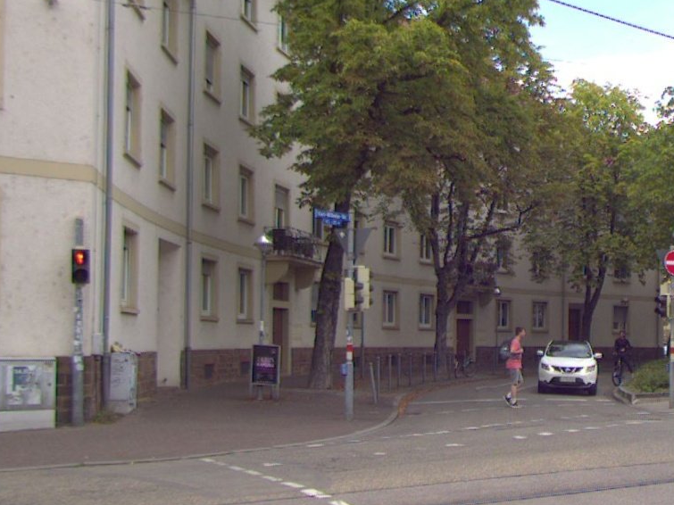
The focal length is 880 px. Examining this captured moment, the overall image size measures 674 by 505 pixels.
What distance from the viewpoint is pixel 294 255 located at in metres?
30.6

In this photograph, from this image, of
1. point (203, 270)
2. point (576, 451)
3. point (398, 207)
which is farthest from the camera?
point (398, 207)

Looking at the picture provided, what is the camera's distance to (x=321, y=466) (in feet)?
34.2

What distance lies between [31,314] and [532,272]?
3010 cm

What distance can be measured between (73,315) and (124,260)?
175 inches

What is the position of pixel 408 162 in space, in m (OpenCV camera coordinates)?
(1.68, -1.97, 20.37)

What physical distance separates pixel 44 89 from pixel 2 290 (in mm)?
3159

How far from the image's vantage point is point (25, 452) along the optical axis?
12760 millimetres

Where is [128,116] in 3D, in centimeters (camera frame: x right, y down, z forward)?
(-419, -270, 1996)

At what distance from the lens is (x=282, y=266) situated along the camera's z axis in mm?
30262

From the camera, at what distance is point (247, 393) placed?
2110 centimetres

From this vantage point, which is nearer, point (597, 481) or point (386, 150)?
point (597, 481)

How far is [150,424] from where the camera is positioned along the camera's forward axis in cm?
1538

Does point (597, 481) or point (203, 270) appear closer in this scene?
point (597, 481)

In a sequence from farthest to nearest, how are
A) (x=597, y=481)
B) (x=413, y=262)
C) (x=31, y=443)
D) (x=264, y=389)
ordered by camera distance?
(x=413, y=262) → (x=264, y=389) → (x=31, y=443) → (x=597, y=481)

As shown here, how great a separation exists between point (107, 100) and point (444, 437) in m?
9.18

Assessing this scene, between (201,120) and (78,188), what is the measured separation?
10495mm

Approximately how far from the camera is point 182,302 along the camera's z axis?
23.8 meters

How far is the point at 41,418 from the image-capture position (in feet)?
48.8

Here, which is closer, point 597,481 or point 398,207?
point 597,481

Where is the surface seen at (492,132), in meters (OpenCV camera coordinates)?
(4.33, -3.22, 24.43)

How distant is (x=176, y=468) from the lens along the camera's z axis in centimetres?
1072

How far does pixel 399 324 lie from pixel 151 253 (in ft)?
67.3
